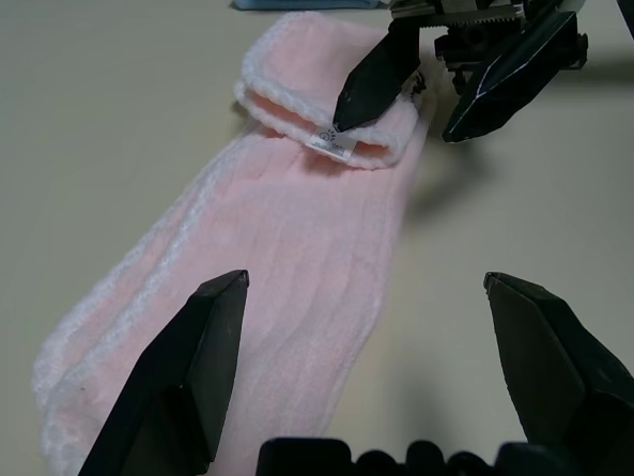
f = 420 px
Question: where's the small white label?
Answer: It's on the edge of the folded-over end of the pink cloth.

Question: I'm trying to figure out if the spot at pixel (6, 385) or the white tag located at (333, 140) is closer to the camera. Which? Reply in plain English.
Answer: Should be the spot at pixel (6, 385).

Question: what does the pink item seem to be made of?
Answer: It looks like a soft, fuzzy fabric such as terry or microfiber.

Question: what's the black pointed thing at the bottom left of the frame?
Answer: a gripper finger

